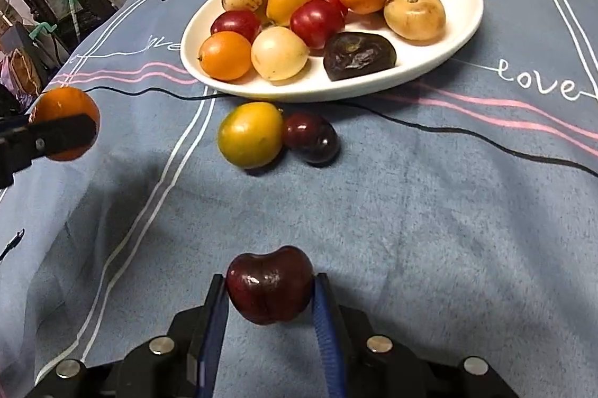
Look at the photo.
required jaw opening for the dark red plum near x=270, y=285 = 3.0 centimeters.
